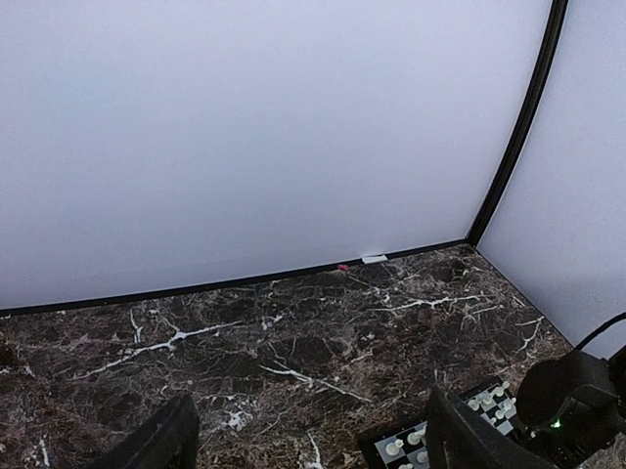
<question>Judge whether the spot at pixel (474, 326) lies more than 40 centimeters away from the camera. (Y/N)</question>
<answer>Y</answer>
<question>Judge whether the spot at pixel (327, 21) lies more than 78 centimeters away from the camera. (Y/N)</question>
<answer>N</answer>
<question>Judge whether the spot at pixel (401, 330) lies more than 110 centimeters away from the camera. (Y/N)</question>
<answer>N</answer>
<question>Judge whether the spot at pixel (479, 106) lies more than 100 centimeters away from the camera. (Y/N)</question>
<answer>N</answer>
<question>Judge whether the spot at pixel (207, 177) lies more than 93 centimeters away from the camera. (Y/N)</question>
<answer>N</answer>
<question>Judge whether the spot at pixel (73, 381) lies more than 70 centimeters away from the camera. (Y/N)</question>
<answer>N</answer>
